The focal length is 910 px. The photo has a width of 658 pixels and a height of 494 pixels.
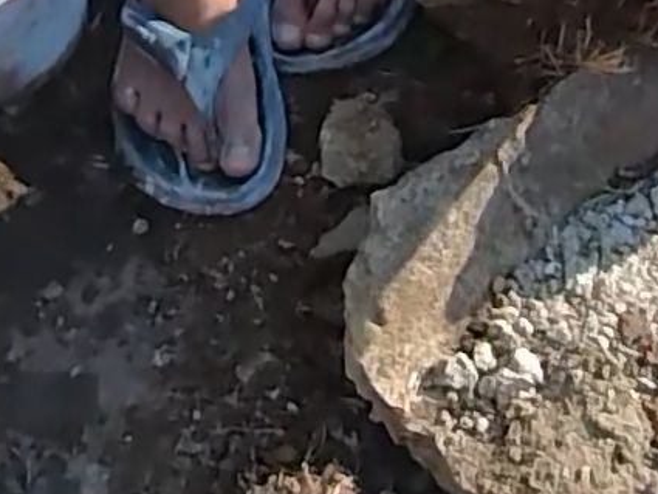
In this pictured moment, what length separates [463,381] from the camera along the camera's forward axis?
487mm

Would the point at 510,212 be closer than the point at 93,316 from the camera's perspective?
Yes

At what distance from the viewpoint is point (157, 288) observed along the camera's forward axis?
59.8 centimetres

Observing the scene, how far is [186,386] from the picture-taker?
22.27 inches

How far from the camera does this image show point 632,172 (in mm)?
537

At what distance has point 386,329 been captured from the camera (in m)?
0.484

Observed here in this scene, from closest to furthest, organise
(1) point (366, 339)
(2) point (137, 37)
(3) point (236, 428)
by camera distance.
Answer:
(1) point (366, 339)
(3) point (236, 428)
(2) point (137, 37)

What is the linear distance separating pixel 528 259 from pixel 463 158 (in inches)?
2.90

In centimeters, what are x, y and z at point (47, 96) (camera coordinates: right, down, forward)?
(-20.6, -11.0, 66.2)

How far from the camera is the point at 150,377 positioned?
0.573 meters

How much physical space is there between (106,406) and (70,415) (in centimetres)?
2.1

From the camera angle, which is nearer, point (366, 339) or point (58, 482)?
point (366, 339)

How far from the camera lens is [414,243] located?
479 mm

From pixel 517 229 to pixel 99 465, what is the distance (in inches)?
10.93

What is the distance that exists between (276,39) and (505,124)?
0.731 ft

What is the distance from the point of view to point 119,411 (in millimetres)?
565

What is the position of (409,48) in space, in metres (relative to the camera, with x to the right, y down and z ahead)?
(0.062, -0.151, 0.680)

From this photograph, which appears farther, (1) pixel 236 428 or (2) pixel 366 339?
(1) pixel 236 428

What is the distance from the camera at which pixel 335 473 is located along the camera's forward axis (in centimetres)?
50.4

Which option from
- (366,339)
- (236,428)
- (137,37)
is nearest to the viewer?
(366,339)

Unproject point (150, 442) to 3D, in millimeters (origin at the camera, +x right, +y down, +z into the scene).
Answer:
(-104, 113, 553)

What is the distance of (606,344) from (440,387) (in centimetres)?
9.1

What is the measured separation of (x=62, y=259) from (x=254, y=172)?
0.139 meters
